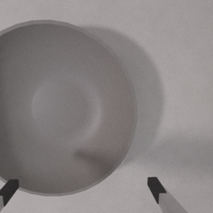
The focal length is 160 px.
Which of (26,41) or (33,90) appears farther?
(33,90)

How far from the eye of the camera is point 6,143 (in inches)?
6.38

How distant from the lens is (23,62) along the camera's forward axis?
156 millimetres

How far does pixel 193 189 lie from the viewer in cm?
20.1

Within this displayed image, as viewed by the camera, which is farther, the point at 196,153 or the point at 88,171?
the point at 196,153

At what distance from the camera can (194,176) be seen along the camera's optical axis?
0.651ft

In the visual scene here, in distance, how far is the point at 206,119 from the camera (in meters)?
0.19

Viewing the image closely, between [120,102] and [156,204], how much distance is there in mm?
144

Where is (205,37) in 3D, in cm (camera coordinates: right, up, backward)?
(10.4, 7.3, -17.5)

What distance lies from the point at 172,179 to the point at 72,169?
12.2 cm

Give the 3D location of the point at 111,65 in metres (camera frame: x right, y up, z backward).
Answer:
(0.004, 0.038, -0.145)

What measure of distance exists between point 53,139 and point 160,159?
13.0 cm

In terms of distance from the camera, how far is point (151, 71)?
0.18 m

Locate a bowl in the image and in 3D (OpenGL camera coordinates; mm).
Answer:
(48, 108), at (-66, -2, -175)

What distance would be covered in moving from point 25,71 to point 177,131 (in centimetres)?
18.3

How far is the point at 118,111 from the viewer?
161 millimetres

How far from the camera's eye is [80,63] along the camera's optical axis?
16.2cm
